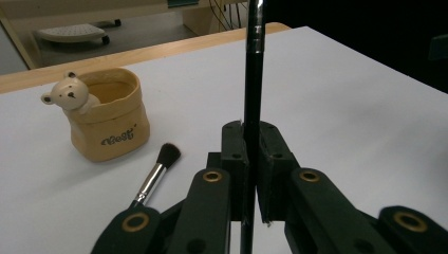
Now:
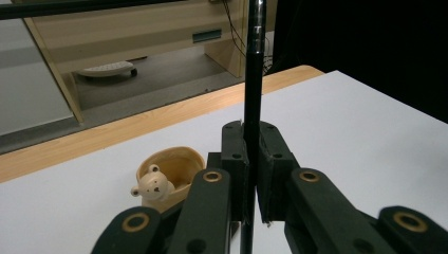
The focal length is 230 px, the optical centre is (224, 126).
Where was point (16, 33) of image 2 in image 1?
out of view
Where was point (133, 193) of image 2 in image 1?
[44, 99]
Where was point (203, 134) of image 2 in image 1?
[156, 75]
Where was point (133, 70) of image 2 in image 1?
[105, 37]
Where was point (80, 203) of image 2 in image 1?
[5, 134]
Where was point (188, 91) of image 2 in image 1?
hidden
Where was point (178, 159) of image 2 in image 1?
[113, 83]
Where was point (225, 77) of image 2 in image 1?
hidden
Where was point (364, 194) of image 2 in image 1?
[314, 130]
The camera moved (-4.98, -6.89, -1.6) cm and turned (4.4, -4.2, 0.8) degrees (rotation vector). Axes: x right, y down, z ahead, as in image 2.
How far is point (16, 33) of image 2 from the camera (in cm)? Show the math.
In image 1: out of view, so can't triangulate
Depth by eye ~ 101.4 cm
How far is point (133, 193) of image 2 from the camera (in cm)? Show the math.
In image 1: (44, 99)
Lens distortion: small
Without the rotation = (44, 99) rotated by (-4.4, 4.2, -0.8) degrees = (70, 120)
Shift in y = 120 - 193 = -73 px
Pixels from centre = 120 - 126 = -6 px
Depth = (focal length * move down - pixels from centre * move ahead) / shift = (230 * (-6.89) - (-6) * (-1.6)) / (-73) = (-1584.7 - 9.6) / (-73) = -1594.3 / (-73) = 21.8 cm
